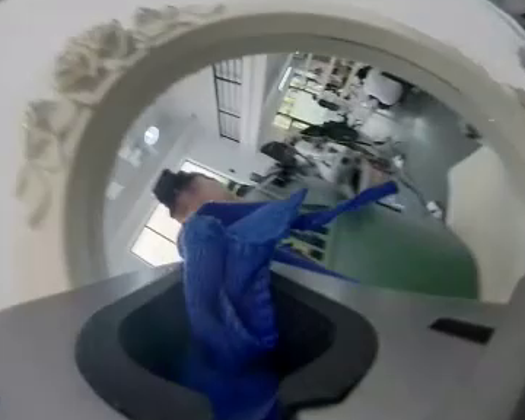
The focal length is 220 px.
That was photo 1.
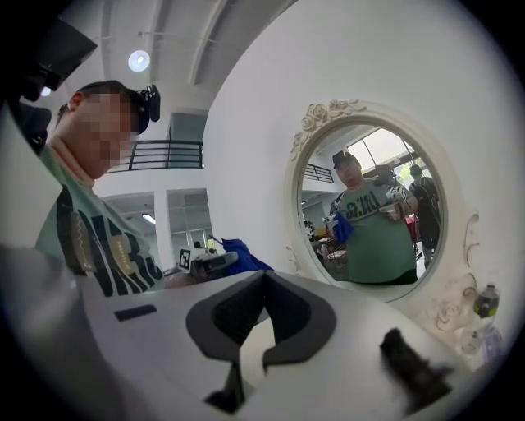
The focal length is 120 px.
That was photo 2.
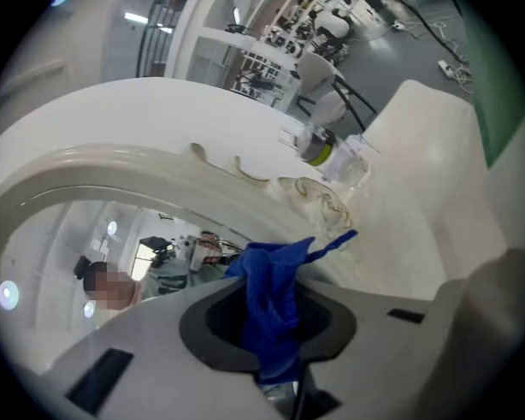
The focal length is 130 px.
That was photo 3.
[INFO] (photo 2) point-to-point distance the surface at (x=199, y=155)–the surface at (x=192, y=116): 62.2 inches
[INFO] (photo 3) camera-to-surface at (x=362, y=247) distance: 7.7 inches
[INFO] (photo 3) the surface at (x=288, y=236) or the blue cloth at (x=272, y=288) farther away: the surface at (x=288, y=236)
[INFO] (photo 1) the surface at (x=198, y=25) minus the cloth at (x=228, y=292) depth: 3.3 inches
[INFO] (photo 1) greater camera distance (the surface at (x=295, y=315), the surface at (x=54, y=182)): the surface at (x=54, y=182)
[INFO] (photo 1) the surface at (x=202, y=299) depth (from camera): 3.5 inches
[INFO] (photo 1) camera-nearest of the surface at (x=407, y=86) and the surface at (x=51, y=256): the surface at (x=51, y=256)
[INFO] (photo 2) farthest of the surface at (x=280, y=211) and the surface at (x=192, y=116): the surface at (x=192, y=116)
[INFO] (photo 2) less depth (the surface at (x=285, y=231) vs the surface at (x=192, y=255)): the surface at (x=192, y=255)
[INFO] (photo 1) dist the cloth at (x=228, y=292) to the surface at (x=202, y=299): 0.4 inches
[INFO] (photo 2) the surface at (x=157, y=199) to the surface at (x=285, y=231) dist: 84.0 inches
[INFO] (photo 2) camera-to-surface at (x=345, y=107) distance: 9.7 inches
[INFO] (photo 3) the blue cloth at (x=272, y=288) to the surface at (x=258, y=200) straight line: 3.2 inches
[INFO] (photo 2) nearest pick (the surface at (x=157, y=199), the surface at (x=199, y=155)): the surface at (x=157, y=199)
